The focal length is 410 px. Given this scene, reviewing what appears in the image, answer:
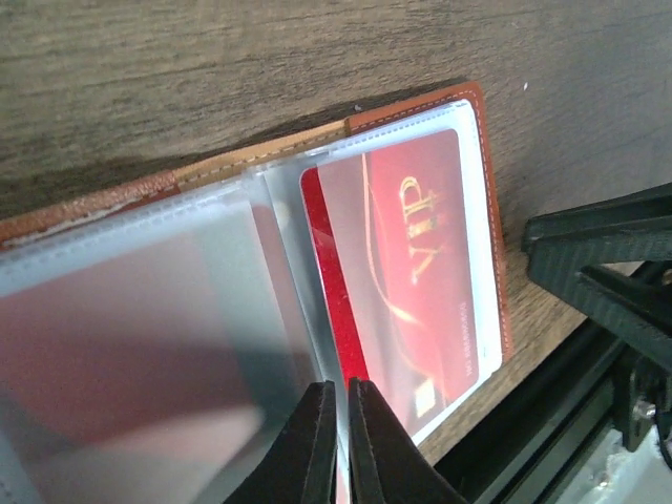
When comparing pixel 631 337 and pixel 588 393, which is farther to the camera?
pixel 588 393

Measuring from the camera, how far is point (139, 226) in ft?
0.228

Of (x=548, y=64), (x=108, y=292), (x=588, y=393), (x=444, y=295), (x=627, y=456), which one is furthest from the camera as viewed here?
(x=627, y=456)

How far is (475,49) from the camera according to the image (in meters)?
0.130

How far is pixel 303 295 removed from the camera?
0.091 m

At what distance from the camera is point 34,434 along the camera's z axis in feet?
0.208

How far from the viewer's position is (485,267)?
0.435ft

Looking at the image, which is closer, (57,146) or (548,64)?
(57,146)

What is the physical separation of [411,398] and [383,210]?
57 mm

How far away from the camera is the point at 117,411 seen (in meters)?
0.070

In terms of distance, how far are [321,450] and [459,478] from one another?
141 millimetres

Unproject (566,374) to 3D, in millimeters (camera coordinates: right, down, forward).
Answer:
(119, 63, 215)

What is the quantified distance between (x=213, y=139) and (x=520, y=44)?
11.8 cm

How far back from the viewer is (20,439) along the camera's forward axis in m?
0.063

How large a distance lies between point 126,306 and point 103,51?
46 mm

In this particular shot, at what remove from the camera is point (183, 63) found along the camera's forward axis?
81 millimetres

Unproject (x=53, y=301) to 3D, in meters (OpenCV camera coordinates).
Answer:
(-0.044, 0.007, 0.063)
